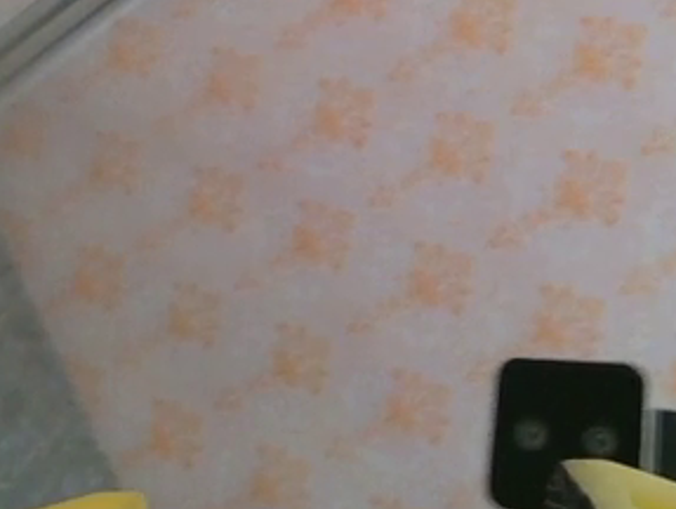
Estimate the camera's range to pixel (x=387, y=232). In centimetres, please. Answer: approximately 68.0cm
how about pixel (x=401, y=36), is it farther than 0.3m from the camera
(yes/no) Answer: yes
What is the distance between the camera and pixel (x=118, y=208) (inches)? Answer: approximately 29.8in
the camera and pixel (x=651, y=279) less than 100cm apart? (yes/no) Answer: yes
